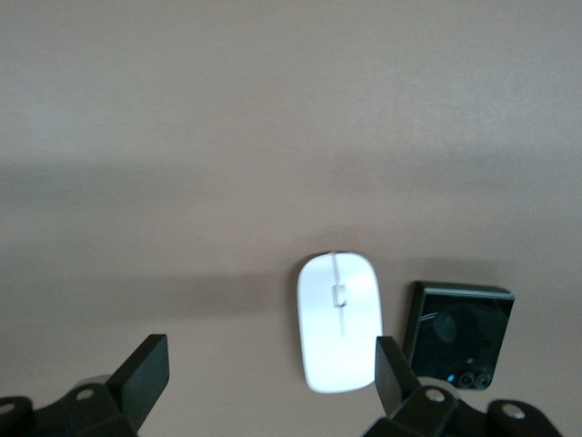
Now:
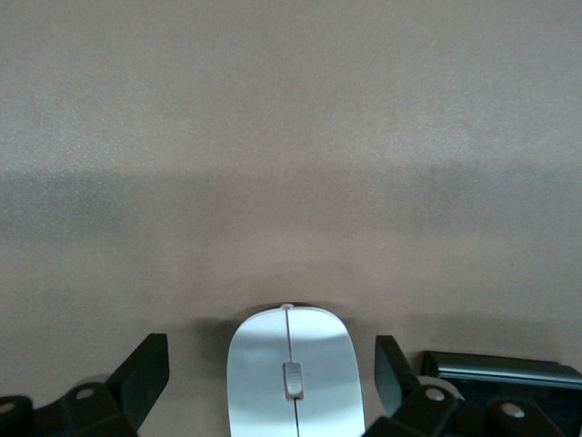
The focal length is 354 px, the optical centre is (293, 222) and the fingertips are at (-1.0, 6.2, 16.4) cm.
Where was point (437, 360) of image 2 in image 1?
[424, 285]
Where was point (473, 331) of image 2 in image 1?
[446, 268]
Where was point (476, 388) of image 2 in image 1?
[447, 300]
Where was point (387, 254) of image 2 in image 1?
[394, 217]
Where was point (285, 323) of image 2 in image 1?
[333, 262]
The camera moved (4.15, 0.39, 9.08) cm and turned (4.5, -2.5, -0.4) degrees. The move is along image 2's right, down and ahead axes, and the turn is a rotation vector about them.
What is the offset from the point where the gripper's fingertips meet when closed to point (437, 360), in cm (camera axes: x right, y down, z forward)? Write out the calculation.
Match in image 1: (424, 285)
Lens distortion: small
With the camera's turn undone = (424, 285) rotated by (-4.5, 2.5, 0.4) degrees = (444, 317)
Disparity in y = 317 - 360 = -43 px
Pixels from centre = 317 - 222 = 95 px
Depth = (focal length * move down - pixels from centre * move ahead) / disparity = (354 * 0.39 - 95 * 9.08) / (-43) = (138.06 - 862.6) / (-43) = -724.54 / (-43) = 16.8 cm
Right of the camera = (x - centre x) * depth / focal length = (437 - 293) * 16.8 / 354 = 6.8 cm
Down from the camera = (y - centre y) * depth / focal length = (360 - 222) * 16.8 / 354 = 6.5 cm
From the fingertips = (right, down, depth) - fingertips = (6.8, 6.5, 16.8) - (-1.0, 6.2, 16.4) = (7.8, 0.3, 0.4) cm
Between the fingers? no
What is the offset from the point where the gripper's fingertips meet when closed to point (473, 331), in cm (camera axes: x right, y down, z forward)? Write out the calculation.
Match in image 1: (446, 268)
Lens distortion: small
With the camera's turn undone = (446, 268) rotated by (-4.5, 2.5, 0.4) degrees = (467, 299)
Disparity in y = 299 - 331 = -32 px
Pixels from centre = 299 - 222 = 77 px
Depth = (focal length * move down - pixels from centre * move ahead) / disparity = (354 * 0.39 - 77 * 9.08) / (-32) = (138.06 - 699.16) / (-32) = -561.1 / (-32) = 17.5 cm
Right of the camera ~ 9.0 cm
Down from the camera ~ 5.5 cm
From the fingertips = (right, down, depth) - fingertips = (9.0, 5.5, 17.5) - (-1.0, 6.2, 16.4) = (10.0, -0.7, 1.1) cm
Between the fingers? no
